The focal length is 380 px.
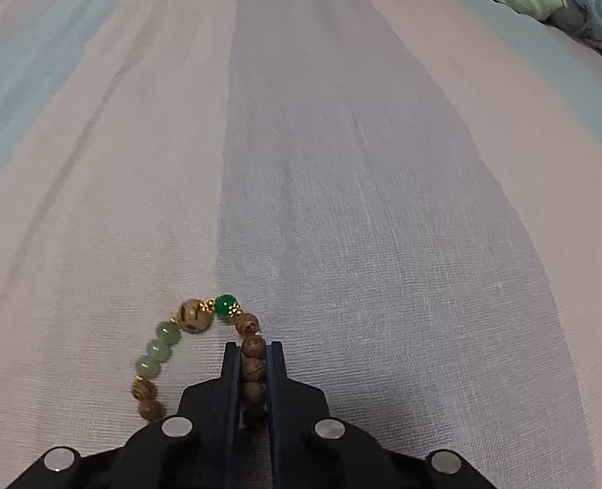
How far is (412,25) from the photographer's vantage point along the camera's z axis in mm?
312

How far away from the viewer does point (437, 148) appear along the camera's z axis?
0.645 feet

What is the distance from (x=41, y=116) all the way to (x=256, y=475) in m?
0.263

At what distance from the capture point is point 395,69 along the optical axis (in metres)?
0.250

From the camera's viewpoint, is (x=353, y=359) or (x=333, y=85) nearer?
(x=353, y=359)

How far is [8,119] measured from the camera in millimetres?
212

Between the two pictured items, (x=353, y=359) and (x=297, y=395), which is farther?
(x=353, y=359)

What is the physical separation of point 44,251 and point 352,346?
5.54 inches

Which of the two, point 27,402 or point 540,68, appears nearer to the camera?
point 27,402

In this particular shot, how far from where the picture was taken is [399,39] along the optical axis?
0.943 feet

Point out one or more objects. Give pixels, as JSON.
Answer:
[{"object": "wooden bead bracelet", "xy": [162, 348]}]

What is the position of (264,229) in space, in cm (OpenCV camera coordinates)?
(-1.5, -0.6, 15.6)

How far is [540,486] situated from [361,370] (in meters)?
0.090

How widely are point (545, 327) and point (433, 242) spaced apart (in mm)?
65

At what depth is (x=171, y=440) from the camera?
0.221 ft

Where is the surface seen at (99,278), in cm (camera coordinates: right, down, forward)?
(-8.2, 1.3, 13.7)

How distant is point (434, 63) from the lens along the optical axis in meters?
0.264

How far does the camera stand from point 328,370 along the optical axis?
12.4 centimetres
